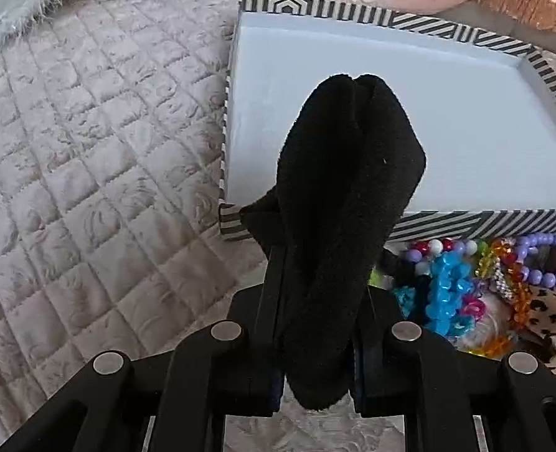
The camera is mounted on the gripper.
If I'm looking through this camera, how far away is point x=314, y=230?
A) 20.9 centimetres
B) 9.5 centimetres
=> B
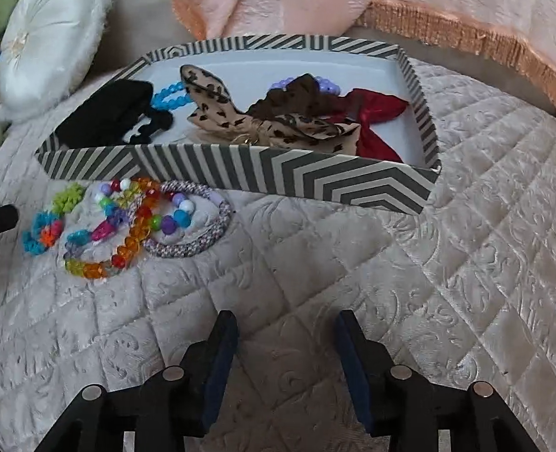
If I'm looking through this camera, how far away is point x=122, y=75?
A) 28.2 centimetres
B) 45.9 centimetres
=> A
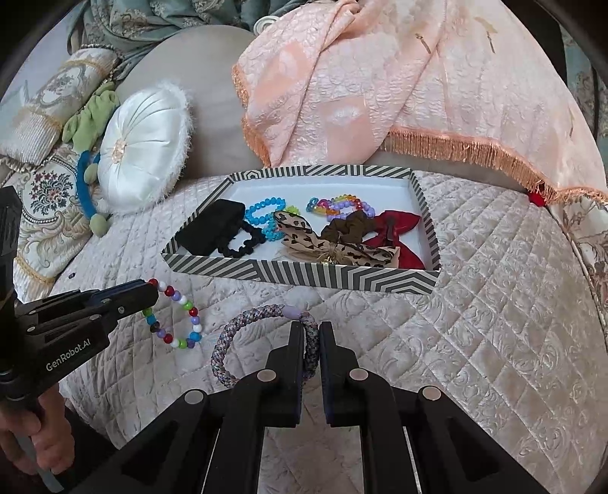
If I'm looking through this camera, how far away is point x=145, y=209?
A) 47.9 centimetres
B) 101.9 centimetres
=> A
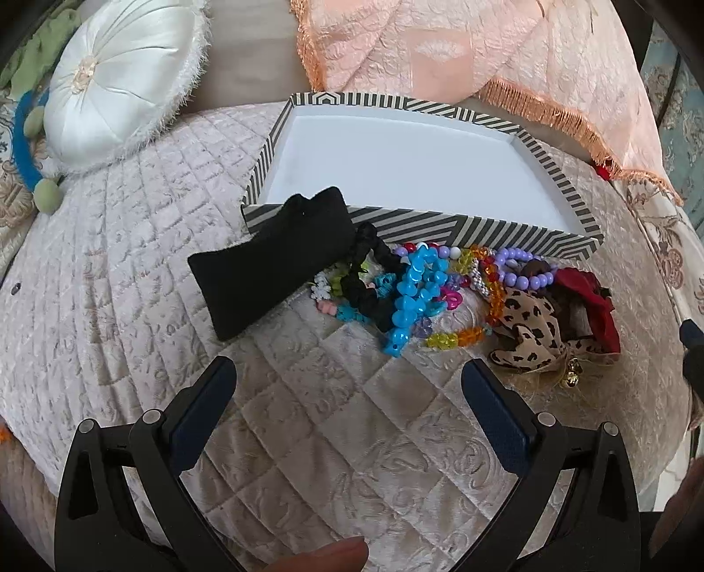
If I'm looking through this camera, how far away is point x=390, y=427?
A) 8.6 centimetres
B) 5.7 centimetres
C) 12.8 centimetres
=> C
